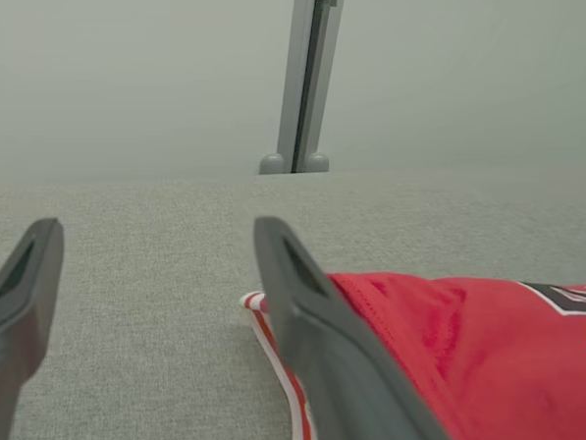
Query: In the actual world, the surface at x=131, y=364 is how far from the surface at x=417, y=212?
Result: 11 in
Query: Need the farther of the surface at x=302, y=76 and the surface at x=131, y=364 from the camera.
Result: the surface at x=302, y=76
Query: the surface at x=384, y=118 or the surface at x=417, y=212 nearer to camera
Result: the surface at x=417, y=212
Query: Tell me how far into the scene the surface at x=380, y=122 sits, measured from the camera.
Result: 33 in
Query: Camera distance of the surface at x=51, y=49?
Result: 25 in
Query: Find the distance between the surface at x=214, y=308 and the surface at x=51, y=49.
Result: 21 in
Query: Tell me the distance between the surface at x=380, y=122 and the surface at x=302, y=76.
Result: 6 in
Query: i need the depth for the surface at x=214, y=308
Result: 11 in
